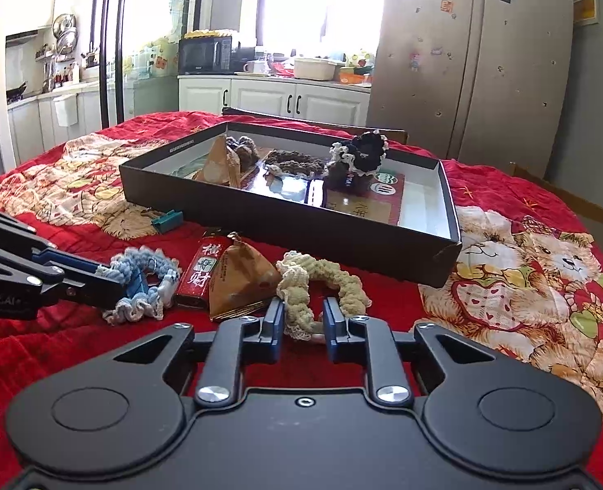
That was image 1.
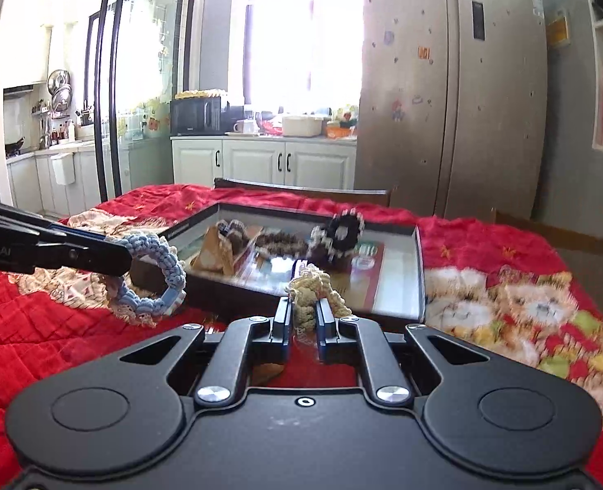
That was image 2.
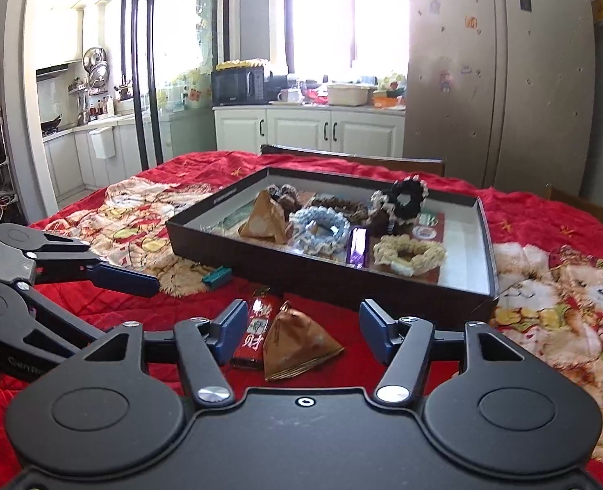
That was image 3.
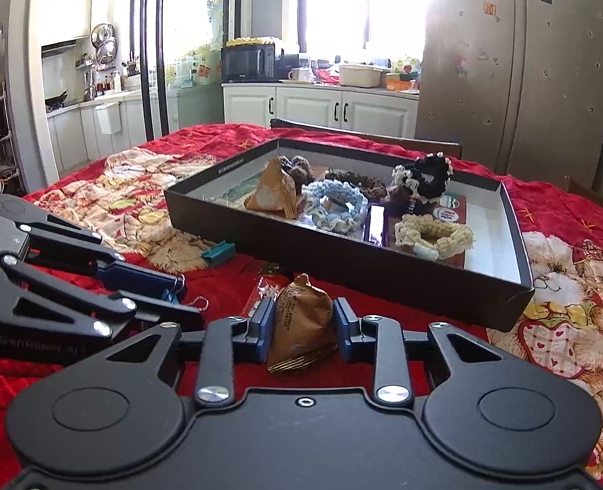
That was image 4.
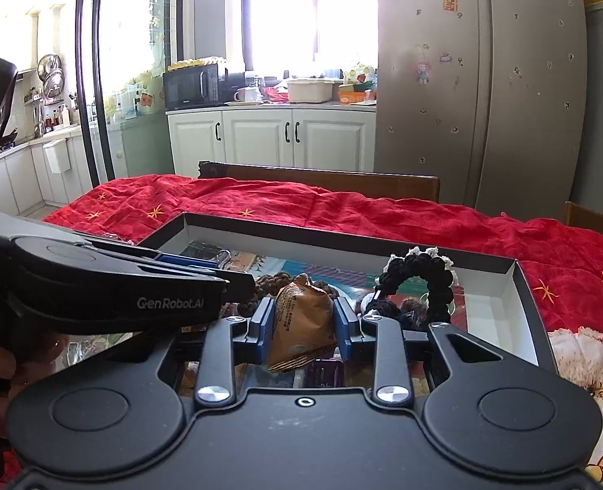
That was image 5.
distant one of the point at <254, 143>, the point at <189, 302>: the point at <254, 143>
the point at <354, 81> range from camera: 1515 mm
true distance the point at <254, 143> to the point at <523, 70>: 1437 mm
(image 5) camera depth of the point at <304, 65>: 1757 mm
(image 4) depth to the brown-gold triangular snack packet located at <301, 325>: 132 mm
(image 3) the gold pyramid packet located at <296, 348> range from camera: 183 mm
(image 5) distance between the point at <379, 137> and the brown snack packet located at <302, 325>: 1132 mm
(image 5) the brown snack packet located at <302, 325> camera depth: 132 mm
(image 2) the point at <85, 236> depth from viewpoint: 140 mm
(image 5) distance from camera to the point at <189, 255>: 287 mm
